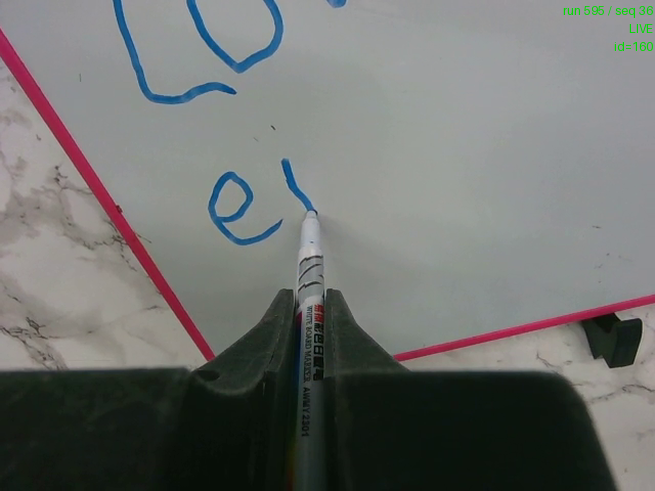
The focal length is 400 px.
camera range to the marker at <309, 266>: 0.15 m.
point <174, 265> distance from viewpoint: 0.20 m.
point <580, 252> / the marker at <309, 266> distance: 0.14 m.
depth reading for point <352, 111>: 0.16 m.
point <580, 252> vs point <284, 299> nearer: Point <284, 299>.
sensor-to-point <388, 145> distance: 0.17 m.
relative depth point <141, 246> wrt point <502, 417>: 0.16 m.
